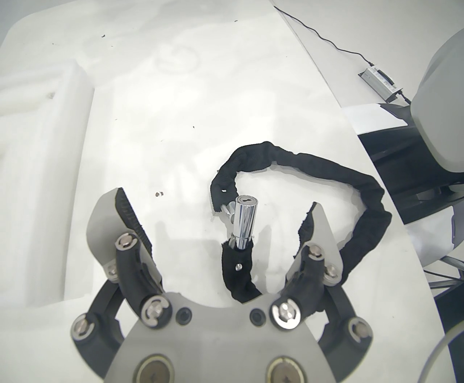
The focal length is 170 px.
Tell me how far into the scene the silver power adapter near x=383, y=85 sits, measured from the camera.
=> 41.5 in.
